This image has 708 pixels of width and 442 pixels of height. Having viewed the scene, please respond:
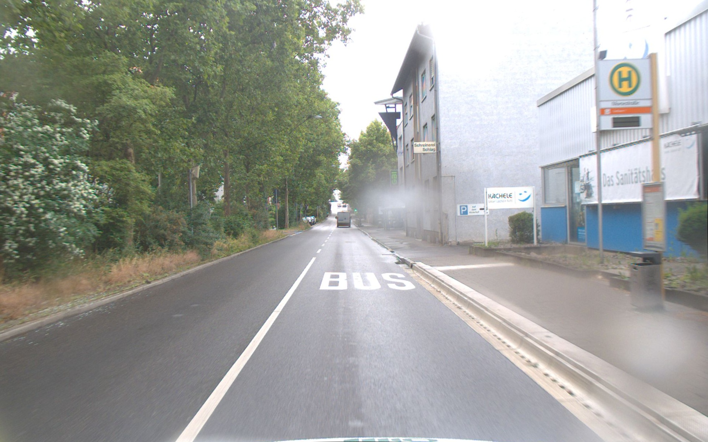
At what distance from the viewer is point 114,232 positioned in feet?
48.9

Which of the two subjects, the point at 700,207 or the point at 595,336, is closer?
the point at 595,336

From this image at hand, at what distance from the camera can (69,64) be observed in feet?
46.1

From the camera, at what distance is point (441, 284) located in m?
13.3

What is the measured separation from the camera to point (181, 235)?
20798mm

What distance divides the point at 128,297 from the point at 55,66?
6.41 m

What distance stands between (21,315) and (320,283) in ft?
21.5

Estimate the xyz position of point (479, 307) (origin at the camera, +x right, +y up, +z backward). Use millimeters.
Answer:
(1932, -1396, -9645)

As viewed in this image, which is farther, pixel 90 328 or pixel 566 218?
pixel 566 218

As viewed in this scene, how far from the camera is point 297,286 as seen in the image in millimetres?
13285

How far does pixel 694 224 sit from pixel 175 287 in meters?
10.6

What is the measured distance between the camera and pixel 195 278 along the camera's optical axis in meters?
15.5

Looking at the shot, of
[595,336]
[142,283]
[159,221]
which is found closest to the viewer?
[595,336]

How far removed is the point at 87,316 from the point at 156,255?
21.1 feet

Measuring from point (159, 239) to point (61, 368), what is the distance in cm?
1177

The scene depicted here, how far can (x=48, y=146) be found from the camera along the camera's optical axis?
9991 mm

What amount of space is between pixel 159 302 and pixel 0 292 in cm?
277

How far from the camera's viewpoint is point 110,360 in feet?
21.6

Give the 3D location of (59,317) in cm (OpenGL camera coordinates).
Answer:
(-459, -146, -910)

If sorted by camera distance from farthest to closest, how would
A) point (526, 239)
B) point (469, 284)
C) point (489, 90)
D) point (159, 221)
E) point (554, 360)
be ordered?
1. point (489, 90)
2. point (526, 239)
3. point (159, 221)
4. point (469, 284)
5. point (554, 360)

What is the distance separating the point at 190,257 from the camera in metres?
19.0

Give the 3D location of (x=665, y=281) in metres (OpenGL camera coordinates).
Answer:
(4.87, -0.98, -9.50)

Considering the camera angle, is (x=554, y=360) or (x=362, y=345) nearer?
(x=554, y=360)
